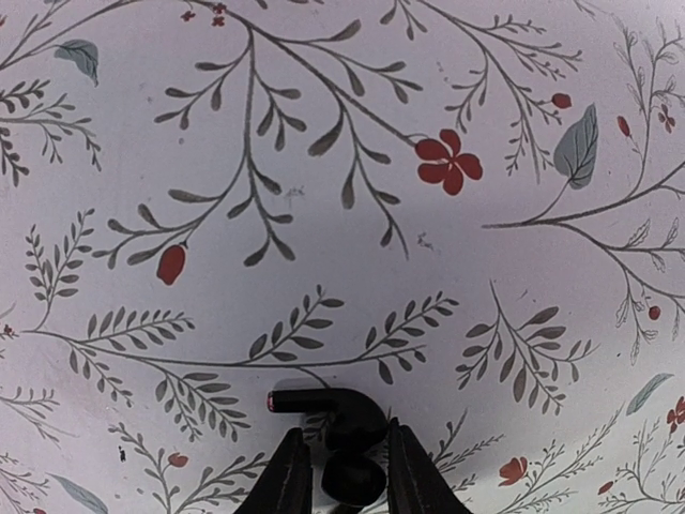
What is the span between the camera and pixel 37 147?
84 millimetres

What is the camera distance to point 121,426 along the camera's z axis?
90 millimetres

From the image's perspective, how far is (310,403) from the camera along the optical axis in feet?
0.303

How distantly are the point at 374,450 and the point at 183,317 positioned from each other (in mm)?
65

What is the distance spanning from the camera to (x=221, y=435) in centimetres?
9.2

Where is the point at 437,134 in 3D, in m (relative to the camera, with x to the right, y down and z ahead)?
(0.025, -0.033, 0.094)

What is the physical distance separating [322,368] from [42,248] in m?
0.093

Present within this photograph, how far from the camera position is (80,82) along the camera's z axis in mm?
85

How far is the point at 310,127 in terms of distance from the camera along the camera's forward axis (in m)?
0.091

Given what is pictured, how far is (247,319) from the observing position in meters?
0.092

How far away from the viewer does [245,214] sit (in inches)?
3.58

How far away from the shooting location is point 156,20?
0.086m

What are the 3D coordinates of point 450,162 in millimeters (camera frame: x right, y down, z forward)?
(29, -25, 95)

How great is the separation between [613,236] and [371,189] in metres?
0.085

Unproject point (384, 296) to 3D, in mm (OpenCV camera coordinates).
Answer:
(11, 11, 95)

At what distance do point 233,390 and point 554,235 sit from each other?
104 millimetres

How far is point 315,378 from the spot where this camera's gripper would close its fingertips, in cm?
2.1

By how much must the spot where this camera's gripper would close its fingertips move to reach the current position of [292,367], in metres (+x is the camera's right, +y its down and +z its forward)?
(-0.015, -0.022, 0.000)

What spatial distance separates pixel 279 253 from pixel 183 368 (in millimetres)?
42

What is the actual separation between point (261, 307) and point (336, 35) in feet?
0.256

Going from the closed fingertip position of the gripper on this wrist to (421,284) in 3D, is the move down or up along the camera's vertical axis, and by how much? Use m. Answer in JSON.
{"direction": "up", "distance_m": 0.045}

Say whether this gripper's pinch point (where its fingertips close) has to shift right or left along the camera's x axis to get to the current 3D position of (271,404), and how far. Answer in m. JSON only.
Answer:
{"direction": "left", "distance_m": 0.021}
